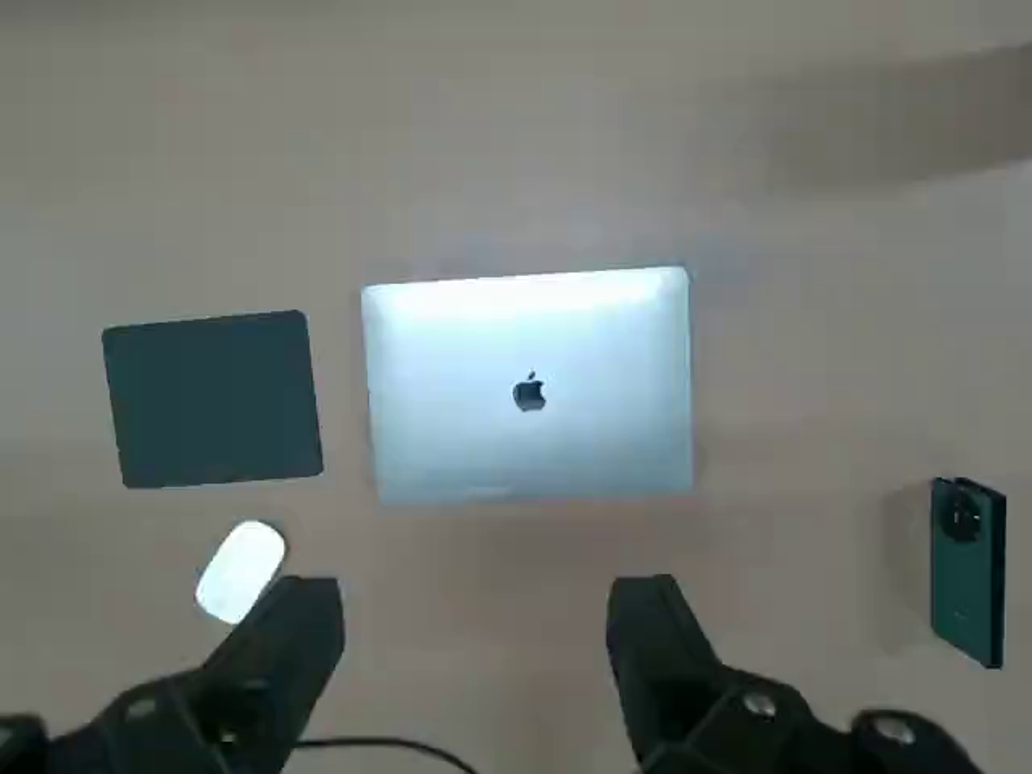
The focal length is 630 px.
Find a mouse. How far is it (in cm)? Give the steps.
Location: (242, 570)
Edge pixels: (208, 614), (273, 527)
Span in pixels = √((273 - 208)² + (614 - 527)²) = 109 px
True span ≈ 11.3 cm
Distance from the camera = focal length × true span / span in pixels = 630 × 11.3 / 109 = 65.3 cm
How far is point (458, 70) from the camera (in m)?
0.576
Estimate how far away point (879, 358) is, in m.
0.584
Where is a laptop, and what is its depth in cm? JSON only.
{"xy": [529, 387], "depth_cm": 59.2}
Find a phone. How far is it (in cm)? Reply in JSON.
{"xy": [969, 570], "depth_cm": 55.1}
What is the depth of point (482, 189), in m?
0.585
